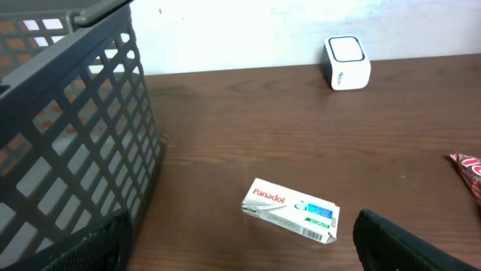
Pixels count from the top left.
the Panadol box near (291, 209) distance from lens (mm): 335
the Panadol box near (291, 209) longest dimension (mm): 127
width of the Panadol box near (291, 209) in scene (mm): 53
